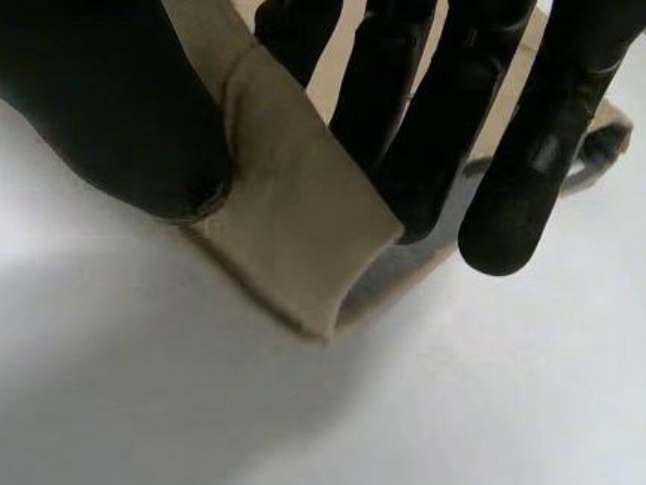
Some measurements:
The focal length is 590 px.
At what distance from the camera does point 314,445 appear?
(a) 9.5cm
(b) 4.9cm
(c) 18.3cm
c

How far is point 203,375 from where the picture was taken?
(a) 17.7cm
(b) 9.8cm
a

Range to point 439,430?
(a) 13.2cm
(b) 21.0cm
b

